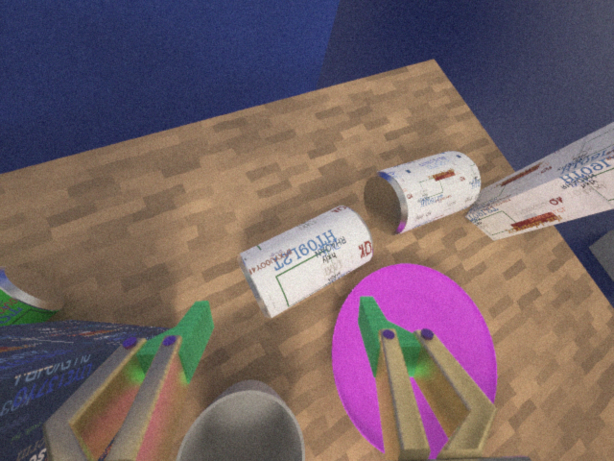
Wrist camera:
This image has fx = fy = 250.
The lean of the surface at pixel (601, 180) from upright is 0°.
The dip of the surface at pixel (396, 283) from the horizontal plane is 16°.
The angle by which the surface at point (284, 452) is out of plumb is 9°.
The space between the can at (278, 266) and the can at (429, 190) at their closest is 3.8 centimetres.
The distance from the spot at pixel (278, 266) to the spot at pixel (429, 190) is 17.0 centimetres.
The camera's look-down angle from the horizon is 70°.
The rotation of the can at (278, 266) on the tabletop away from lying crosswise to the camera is 29°.
